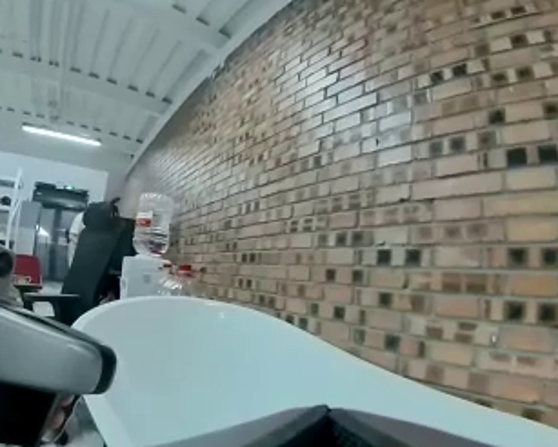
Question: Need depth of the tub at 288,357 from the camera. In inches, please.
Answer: The camera is 32.1 in from the tub at 288,357.

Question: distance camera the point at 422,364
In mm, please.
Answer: Looks like 561 mm.

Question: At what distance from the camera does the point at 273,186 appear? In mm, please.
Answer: I'd say 1205 mm.

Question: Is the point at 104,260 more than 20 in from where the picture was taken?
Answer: yes

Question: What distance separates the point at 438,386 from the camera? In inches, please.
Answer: Close to 20.2 in.

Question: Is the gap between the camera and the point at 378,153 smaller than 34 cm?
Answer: no

